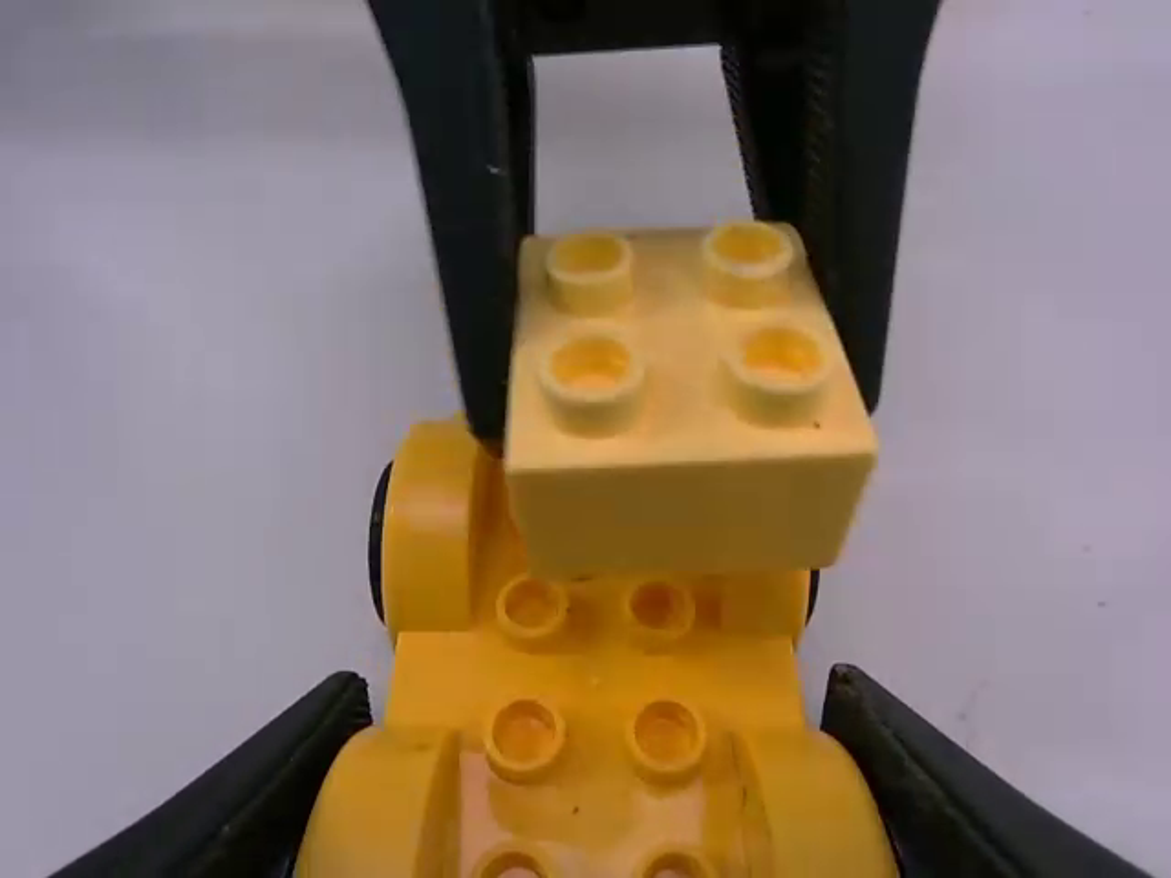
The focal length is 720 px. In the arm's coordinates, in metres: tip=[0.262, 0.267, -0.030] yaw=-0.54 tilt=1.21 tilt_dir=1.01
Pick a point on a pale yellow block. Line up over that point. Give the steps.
Pale yellow block: at (685, 392)
Going straight down, the gripper lands at: (592, 710)
Offset right in the image ≈ 0.007 m
Offset up in the image ≈ 0.010 m
Image right, in the arm's axes = (cos(yaw), sin(yaw)) = (cos(-0.54), sin(-0.54)) = (0.858, -0.514)
Image up, in the arm's axes = (-sin(yaw), cos(yaw)) = (0.514, 0.858)
Move = offset right × image right + offset up × image up = 0.007 × (0.858, -0.514) + 0.010 × (0.514, 0.858) = (0.011, 0.005) m
Target = tip + move = (0.262, 0.267) + (0.011, 0.005) = (0.273, 0.272) m
Length of the move = √(0.011² + 0.005²) = 0.012 m
Lined up before moving (within 0.02 m)? 0.012 < 0.02, so yes
